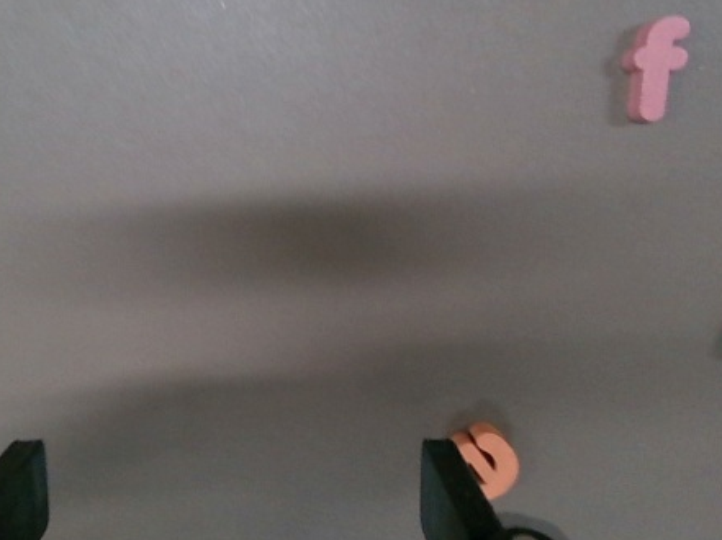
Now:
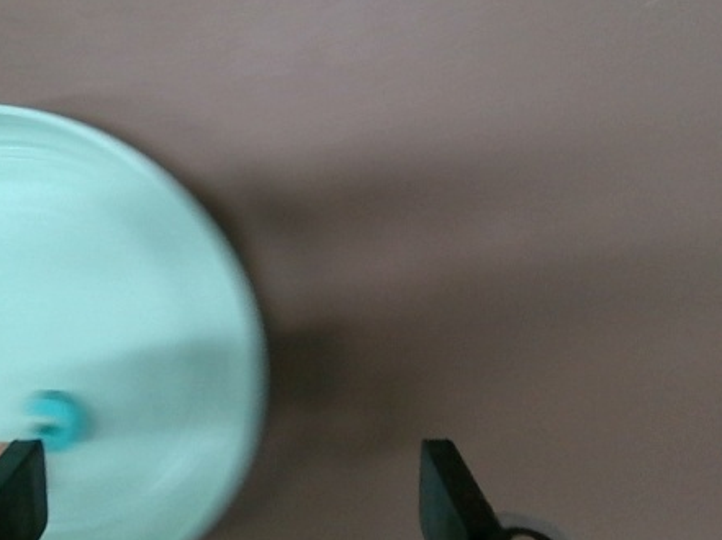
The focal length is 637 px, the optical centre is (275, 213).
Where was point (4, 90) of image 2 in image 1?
out of view
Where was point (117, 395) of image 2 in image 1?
out of view
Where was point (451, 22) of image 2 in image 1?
out of view
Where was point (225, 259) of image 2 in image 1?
out of view
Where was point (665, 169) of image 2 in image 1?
out of view
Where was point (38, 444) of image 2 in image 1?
on the gripper
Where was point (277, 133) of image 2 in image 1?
out of view
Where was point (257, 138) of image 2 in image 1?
out of view
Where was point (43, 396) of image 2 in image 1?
out of view
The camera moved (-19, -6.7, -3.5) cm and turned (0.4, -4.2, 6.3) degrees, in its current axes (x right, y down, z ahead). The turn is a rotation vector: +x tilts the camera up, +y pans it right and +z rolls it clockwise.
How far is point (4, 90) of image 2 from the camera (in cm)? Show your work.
In image 1: out of view, so can't triangulate
Depth by eye ≈ 24.4 cm
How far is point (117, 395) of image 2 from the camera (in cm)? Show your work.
In image 1: out of view, so can't triangulate
Depth by eye ≈ 25.2 cm
